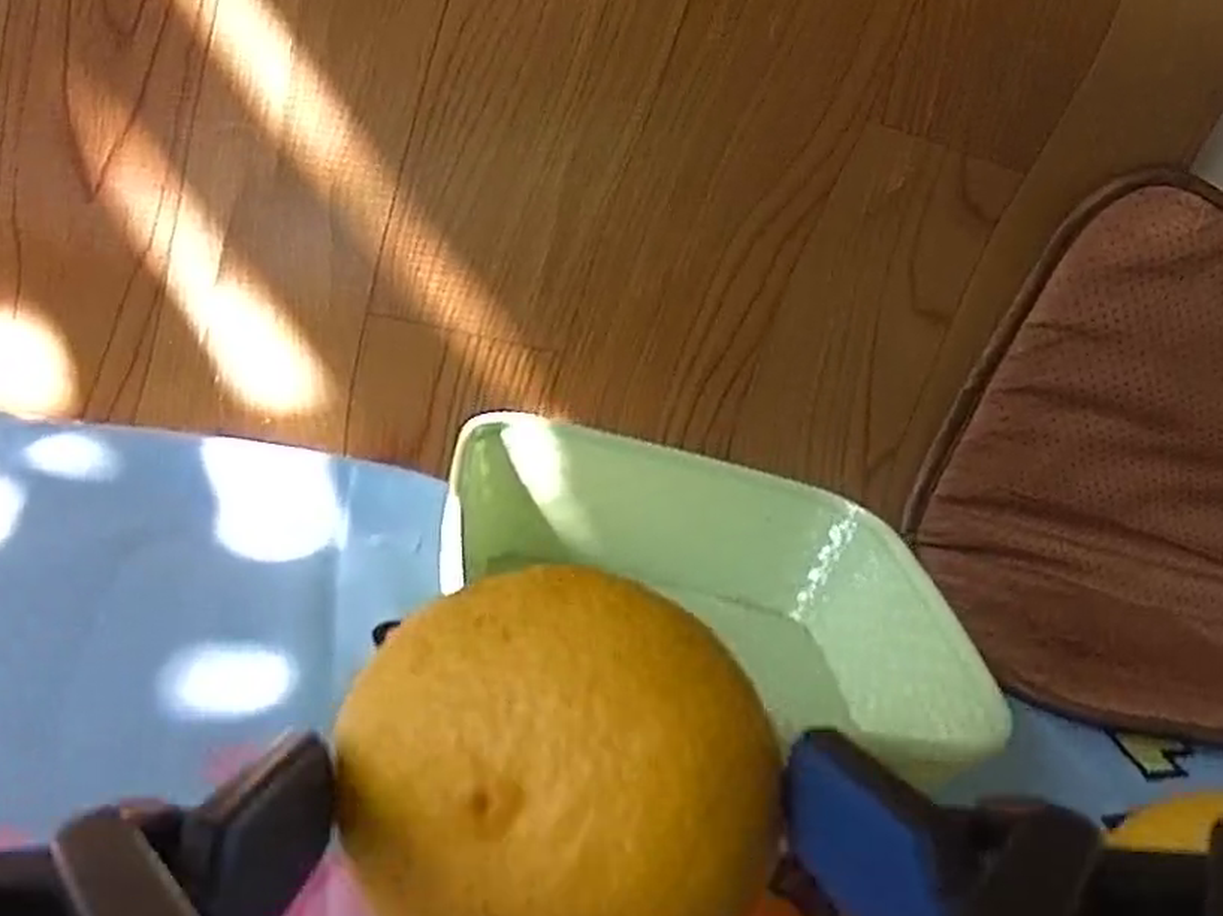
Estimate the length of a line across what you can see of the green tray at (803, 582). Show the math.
True size ~ 20.2 cm
Edge pixels: (453, 458), (1007, 706)
Size in pixels = sqrt((1007 - 453)**2 + (706 - 458)**2) = 607 px
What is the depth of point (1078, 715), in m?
0.437
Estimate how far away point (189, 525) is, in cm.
37.8
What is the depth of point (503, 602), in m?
0.143
